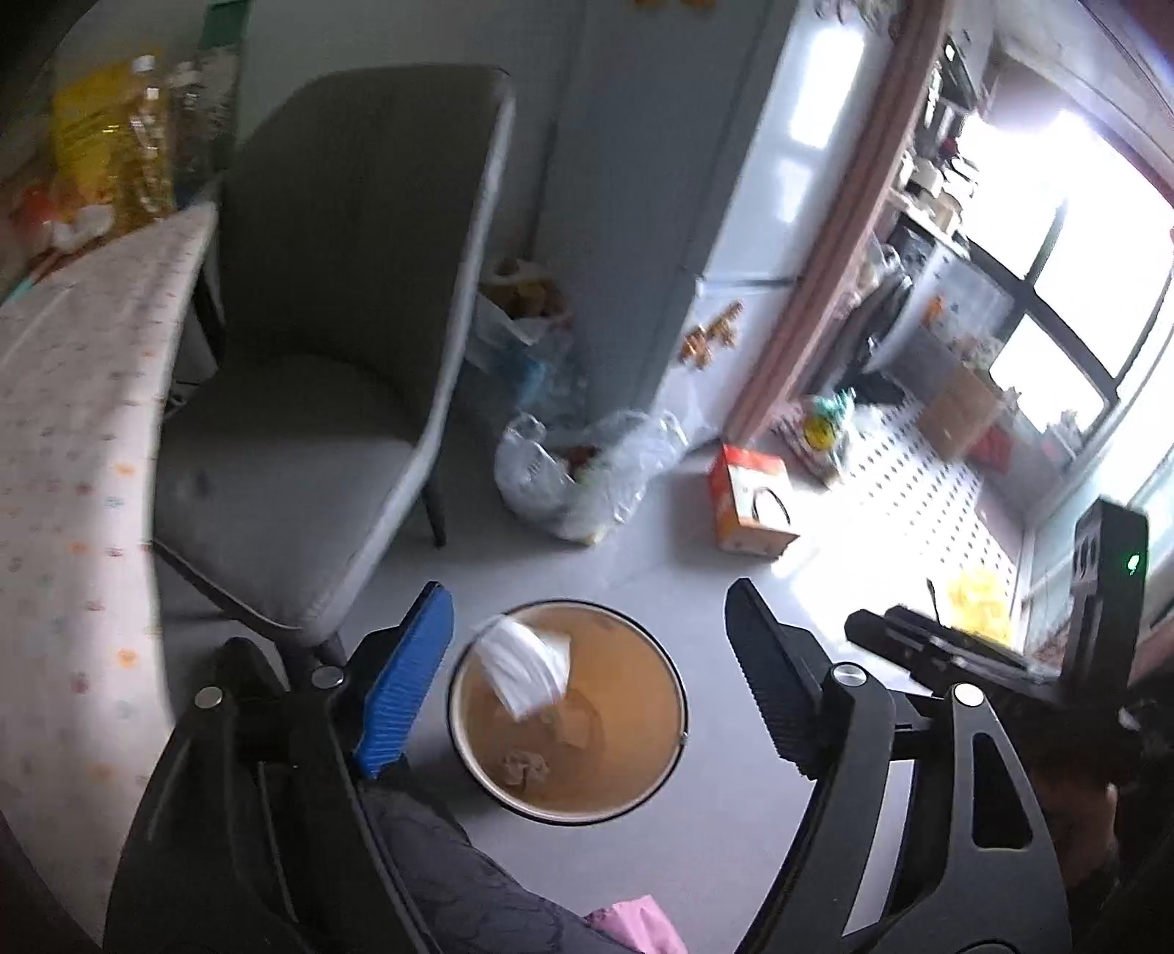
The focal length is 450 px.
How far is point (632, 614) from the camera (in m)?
0.93
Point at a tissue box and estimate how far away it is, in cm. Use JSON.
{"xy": [752, 494], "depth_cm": 108.5}
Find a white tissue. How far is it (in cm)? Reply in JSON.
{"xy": [507, 654], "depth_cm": 41.1}
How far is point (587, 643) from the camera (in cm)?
52.1
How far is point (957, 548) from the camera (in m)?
1.33
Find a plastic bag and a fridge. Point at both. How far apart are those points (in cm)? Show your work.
Plastic bag: pixel (580, 492), depth ≈ 92.2 cm
Fridge: pixel (706, 133), depth ≈ 59.4 cm
Offset across the image ≈ 65.6 cm
Depth offset = 92.2 - 59.4 = 32.8 cm
Straight-line distance = sqrt(offset across the image^2 + depth offset^2) = sqrt(65.6^2 + 32.8^2) = 73.3 cm
